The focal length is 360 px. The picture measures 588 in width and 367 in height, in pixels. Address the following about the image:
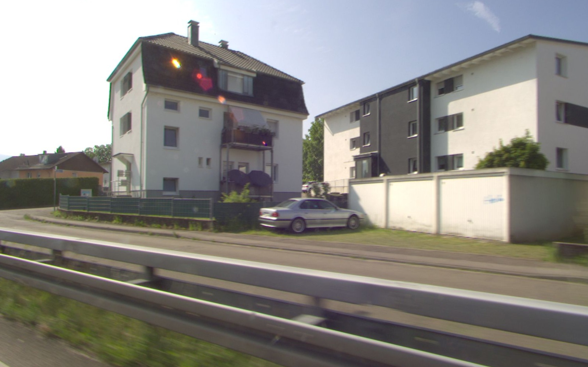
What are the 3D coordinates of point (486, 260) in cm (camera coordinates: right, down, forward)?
(509, 197, 935)

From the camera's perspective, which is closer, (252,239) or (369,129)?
(252,239)

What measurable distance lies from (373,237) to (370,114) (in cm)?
2121

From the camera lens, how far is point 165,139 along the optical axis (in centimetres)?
2814

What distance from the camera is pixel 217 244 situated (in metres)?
12.7

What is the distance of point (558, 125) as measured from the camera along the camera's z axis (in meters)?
21.6

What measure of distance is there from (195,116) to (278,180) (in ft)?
25.2

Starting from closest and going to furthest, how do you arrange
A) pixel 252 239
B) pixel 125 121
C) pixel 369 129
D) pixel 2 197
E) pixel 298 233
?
pixel 252 239
pixel 298 233
pixel 125 121
pixel 369 129
pixel 2 197

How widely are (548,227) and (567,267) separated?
4882 mm

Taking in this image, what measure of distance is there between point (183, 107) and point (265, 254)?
15903 mm

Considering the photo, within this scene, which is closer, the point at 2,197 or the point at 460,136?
the point at 460,136

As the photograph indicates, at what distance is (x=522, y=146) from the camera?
18347mm

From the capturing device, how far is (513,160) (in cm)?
1813

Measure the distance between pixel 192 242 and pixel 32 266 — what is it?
29.3 ft

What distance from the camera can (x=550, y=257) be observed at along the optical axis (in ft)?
30.6

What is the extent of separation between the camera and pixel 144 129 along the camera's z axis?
22656mm

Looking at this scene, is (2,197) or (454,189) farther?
(2,197)

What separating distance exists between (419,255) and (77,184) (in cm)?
3994

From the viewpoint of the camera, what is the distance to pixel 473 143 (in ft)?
80.0

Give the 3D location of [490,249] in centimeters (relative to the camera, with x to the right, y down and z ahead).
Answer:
(599, 194, 1076)

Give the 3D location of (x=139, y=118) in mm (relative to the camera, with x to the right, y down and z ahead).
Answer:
(-10042, -4083, 23779)

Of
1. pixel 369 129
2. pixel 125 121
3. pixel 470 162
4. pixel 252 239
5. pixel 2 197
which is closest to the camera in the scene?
pixel 252 239

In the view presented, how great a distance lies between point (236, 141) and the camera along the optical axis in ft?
77.4
